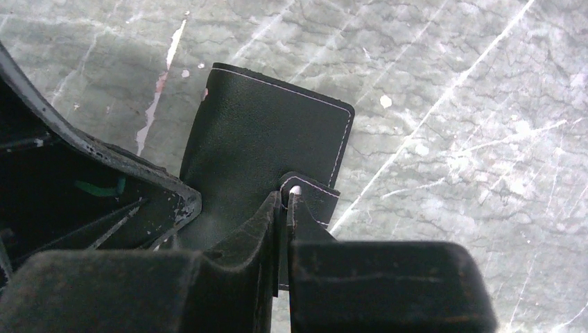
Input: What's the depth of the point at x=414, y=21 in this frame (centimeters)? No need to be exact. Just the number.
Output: 17
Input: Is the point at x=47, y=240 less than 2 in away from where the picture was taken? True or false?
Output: False
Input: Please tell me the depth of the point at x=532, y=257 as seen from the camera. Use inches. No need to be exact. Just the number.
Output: 9
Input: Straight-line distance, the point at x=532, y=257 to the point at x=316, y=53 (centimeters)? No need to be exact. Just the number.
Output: 22
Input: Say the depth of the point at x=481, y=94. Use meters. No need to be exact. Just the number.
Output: 0.19
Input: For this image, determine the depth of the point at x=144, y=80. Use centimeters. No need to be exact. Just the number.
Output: 15
